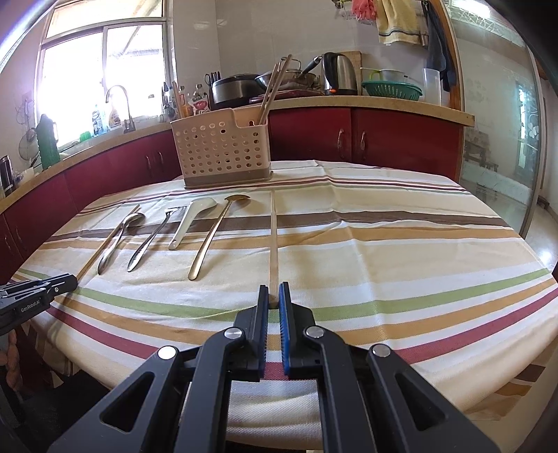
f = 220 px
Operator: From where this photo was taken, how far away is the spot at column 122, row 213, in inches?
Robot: The spot at column 122, row 213 sits about 14in away.
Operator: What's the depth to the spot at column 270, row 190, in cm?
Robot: Estimated at 33cm.
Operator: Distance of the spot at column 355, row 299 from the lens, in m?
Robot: About 0.14m from the camera.
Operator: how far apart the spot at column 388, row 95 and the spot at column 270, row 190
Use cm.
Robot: Somewhere around 81cm.
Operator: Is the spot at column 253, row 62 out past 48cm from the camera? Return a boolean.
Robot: True
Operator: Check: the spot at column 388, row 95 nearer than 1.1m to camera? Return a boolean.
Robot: True
